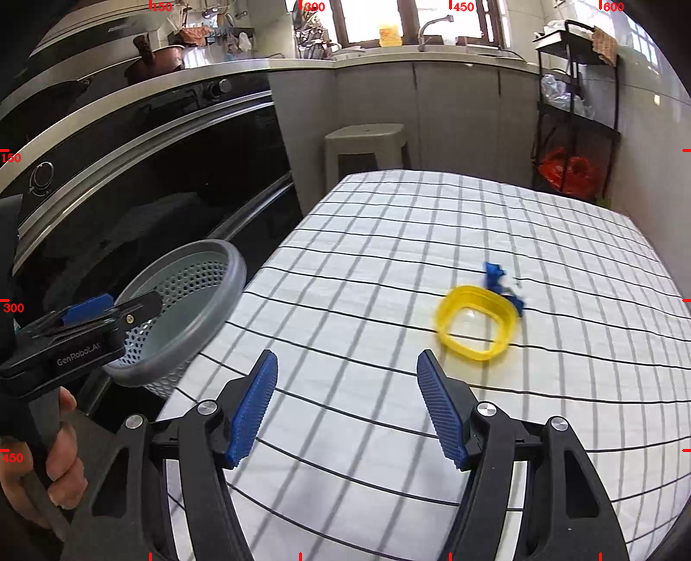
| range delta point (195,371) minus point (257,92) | -12.9 in. |
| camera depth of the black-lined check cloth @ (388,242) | 13.3 in. |
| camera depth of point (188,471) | 1.8 in. |
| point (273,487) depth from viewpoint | 5.8 in. |
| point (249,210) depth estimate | 26.9 in. |
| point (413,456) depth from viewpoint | 6.1 in. |
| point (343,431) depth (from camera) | 7.0 in. |
